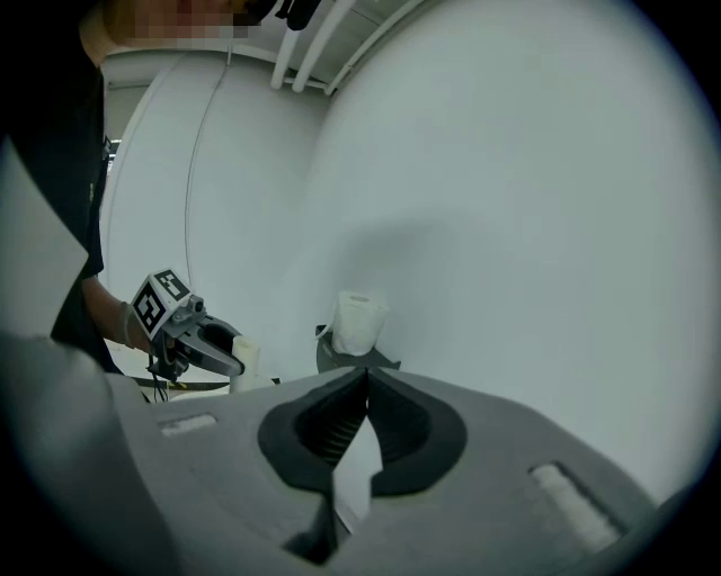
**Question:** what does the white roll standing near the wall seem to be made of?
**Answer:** it seems to be made of soft paper, like tissue or paper towel.

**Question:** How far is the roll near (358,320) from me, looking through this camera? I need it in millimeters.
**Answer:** around 307 mm

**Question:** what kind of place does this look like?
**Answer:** it looks like an indoor space with plain, pale walls and pipes up near the ceiling.

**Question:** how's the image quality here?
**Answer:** dim and a bit soft, with fisheye distortion and dark corners

